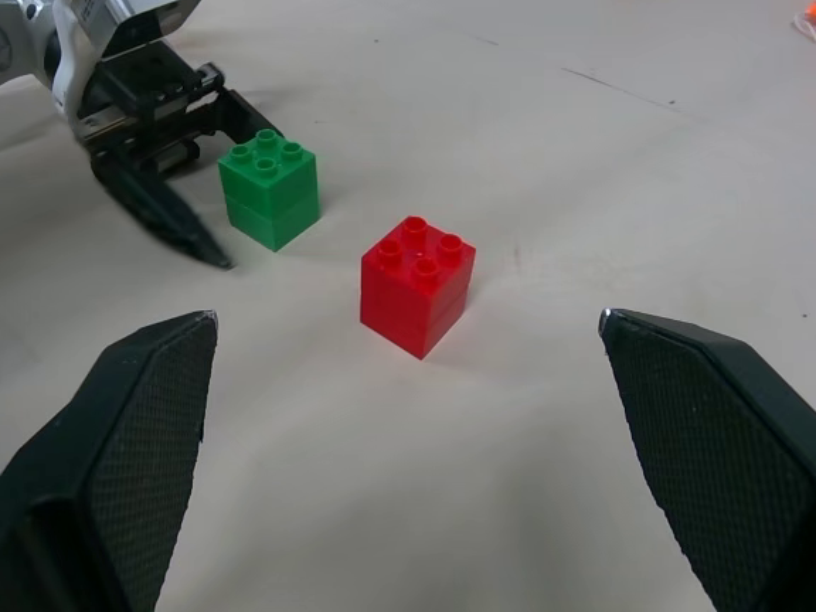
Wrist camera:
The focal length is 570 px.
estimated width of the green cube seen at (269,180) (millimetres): 40
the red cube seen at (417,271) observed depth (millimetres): 188
